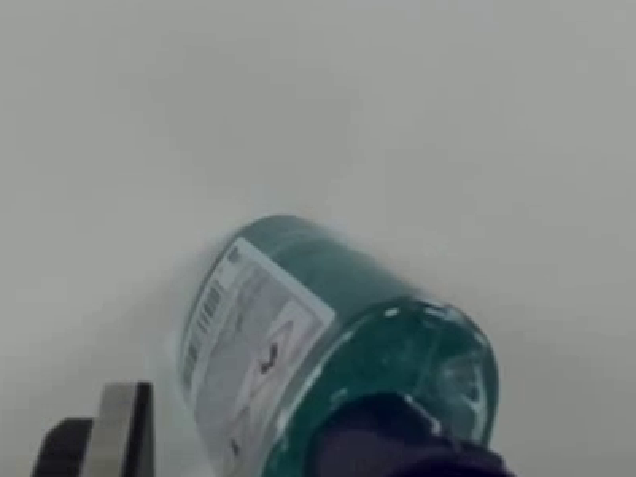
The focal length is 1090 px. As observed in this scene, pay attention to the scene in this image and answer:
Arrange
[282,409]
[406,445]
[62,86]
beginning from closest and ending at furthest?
1. [406,445]
2. [282,409]
3. [62,86]

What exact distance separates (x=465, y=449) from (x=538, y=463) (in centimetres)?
13.1

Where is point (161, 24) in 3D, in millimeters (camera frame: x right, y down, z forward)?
(-32, -43, 222)

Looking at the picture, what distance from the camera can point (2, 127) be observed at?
218 millimetres

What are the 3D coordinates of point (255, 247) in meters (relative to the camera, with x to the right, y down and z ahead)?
(-0.013, 0.002, 0.215)

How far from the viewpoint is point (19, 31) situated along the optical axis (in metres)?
0.216

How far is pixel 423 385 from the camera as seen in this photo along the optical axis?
0.523 feet

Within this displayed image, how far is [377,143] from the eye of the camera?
237 millimetres

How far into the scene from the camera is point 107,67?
0.221 m

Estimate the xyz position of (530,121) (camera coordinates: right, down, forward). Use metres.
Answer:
(0.046, -0.025, 0.245)

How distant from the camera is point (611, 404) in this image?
0.262 meters

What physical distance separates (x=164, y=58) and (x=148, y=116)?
0.012 meters

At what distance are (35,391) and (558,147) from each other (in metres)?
0.126

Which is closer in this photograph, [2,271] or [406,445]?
[406,445]

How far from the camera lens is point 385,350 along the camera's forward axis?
0.158m

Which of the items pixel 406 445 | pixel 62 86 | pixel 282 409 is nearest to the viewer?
pixel 406 445

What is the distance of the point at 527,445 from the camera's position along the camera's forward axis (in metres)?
0.259

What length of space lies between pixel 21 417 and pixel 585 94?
0.142 m

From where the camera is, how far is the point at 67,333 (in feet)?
0.747

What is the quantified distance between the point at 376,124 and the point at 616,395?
8.8 centimetres

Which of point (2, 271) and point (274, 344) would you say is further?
point (2, 271)

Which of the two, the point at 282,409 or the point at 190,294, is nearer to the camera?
the point at 282,409

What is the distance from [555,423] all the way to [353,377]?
116 mm
